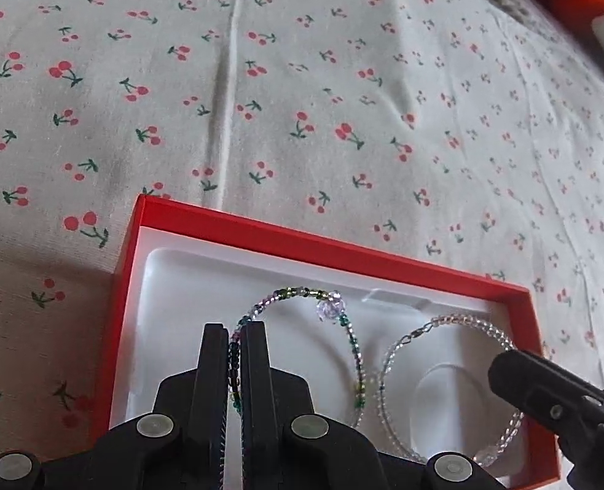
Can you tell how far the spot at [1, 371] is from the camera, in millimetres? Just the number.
126
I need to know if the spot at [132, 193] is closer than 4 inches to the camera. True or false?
False
